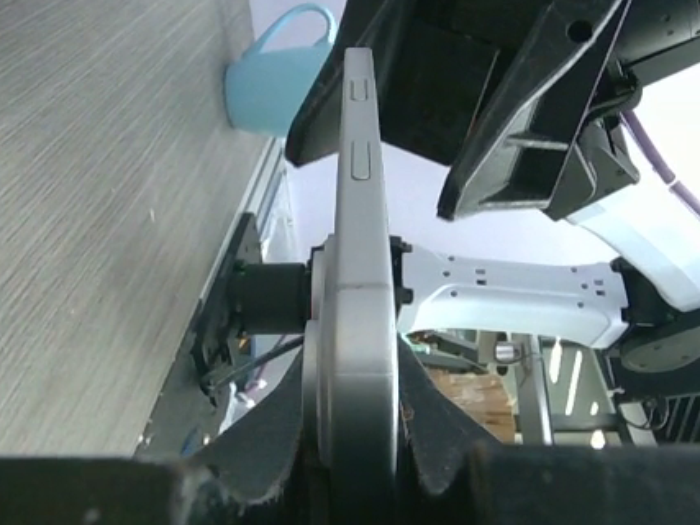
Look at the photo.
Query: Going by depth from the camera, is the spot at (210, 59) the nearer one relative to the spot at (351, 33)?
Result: nope
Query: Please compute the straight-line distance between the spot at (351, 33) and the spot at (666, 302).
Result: ~41.2cm
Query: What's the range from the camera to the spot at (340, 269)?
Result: ~8.4cm
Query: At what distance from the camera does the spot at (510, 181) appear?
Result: ~24.2cm
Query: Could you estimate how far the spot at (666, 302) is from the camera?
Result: ~51.7cm
